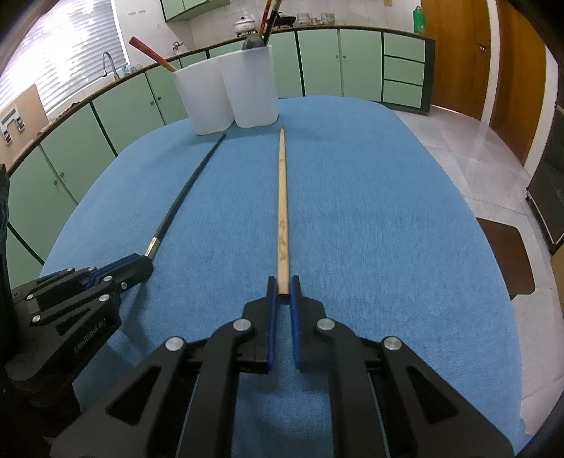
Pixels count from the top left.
The spot at pixel 235,147: how much farther than the wooden chopstick at 282,208? Tell me briefly. -> 9.2 cm farther.
Given the spot at pixel 420,219 and the spot at pixel 291,155, return the one farther from the camera. Answer in a sentence. -> I'd go with the spot at pixel 291,155.
How far is the spot at pixel 341,242 from me, looking through this camera? Answer in a sentence. -> It's 14.6 cm away.
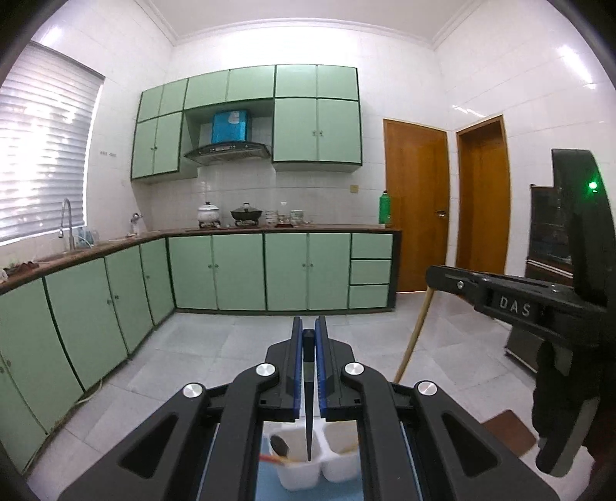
Given the spot at pixel 190,120 and the spot at pixel 131,238, return the one farther from the camera. Answer in a sentence. -> I'd go with the spot at pixel 190,120.
How far is the spot at pixel 198,298 from me, looking through this camera? Answer in a sentence. -> It's 202.5 cm away.
